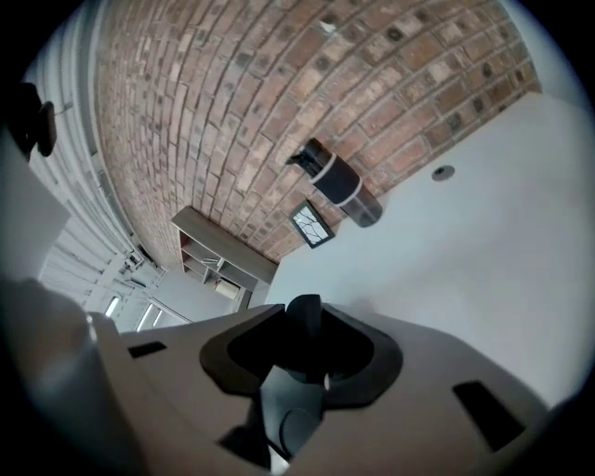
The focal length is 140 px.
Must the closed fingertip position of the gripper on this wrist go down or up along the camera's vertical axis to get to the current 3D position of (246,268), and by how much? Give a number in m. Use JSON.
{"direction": "down", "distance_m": 0.110}

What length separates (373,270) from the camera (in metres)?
0.27

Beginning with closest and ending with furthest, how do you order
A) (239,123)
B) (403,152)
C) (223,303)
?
1. (403,152)
2. (239,123)
3. (223,303)

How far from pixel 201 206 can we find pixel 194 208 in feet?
0.22

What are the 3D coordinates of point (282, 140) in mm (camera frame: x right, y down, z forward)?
(-49, -256, 334)

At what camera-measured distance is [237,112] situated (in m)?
0.29

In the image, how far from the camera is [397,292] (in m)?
0.20

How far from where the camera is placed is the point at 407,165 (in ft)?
0.96

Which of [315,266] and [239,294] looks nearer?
[315,266]

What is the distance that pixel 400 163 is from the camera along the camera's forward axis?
11.67 inches

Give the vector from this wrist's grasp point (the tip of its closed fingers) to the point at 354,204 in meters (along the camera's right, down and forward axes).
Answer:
(0.132, -0.128, 0.203)

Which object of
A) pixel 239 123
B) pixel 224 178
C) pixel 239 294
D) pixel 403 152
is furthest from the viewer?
pixel 239 294

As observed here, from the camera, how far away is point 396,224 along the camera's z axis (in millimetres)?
281

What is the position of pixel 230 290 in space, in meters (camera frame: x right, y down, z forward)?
(-0.661, 0.510, 1.193)

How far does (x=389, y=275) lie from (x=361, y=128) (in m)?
0.33

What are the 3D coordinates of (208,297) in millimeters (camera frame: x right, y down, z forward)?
(-1102, 741, 1435)

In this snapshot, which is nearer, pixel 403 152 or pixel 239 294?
pixel 403 152

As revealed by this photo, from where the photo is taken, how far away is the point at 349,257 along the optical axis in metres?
0.35

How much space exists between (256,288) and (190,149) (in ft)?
2.70

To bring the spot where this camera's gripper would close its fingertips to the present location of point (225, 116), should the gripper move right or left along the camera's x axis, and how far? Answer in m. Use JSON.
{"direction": "left", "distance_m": 0.207}

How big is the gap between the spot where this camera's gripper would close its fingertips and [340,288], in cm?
24.3

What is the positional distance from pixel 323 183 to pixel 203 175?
0.49 metres

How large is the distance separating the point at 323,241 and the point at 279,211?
19.8 cm

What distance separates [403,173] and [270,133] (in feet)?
1.23

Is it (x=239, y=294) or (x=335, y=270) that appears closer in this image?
(x=335, y=270)

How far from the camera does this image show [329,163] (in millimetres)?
265

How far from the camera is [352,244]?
36.6 centimetres
